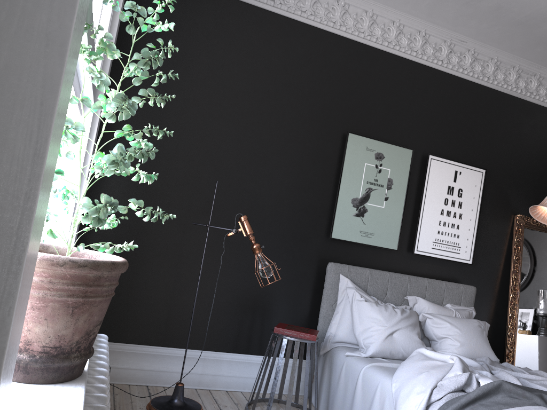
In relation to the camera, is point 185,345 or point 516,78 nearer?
point 185,345

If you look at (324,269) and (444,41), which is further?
(444,41)

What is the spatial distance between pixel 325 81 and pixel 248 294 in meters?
2.19

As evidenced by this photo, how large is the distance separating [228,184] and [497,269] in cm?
325

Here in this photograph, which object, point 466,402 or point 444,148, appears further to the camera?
point 444,148

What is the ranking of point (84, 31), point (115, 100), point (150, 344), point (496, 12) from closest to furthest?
1. point (115, 100)
2. point (84, 31)
3. point (150, 344)
4. point (496, 12)

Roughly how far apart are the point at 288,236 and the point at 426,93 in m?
2.17

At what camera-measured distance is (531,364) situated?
5312 mm

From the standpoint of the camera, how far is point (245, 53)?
437 centimetres

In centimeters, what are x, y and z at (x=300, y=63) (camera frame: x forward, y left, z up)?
(455, -26, 145)

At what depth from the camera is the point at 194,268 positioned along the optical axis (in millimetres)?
4211

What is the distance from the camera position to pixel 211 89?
4.26 m

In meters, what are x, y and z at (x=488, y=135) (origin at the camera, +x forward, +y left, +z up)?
(5.32, -2.41, 0.88)

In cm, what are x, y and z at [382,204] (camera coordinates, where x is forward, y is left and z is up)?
(480, -110, 10)

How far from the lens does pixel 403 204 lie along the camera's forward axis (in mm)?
4882

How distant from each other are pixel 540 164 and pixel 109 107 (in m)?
5.62

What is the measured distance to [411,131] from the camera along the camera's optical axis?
4.97 meters

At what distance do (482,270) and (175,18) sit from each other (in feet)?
13.5

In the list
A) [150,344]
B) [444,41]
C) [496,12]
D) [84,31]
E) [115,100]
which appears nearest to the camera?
[115,100]

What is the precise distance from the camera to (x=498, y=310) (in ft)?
17.6

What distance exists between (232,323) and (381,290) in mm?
1494

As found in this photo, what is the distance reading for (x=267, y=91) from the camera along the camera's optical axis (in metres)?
4.44

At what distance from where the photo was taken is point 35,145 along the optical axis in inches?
34.4
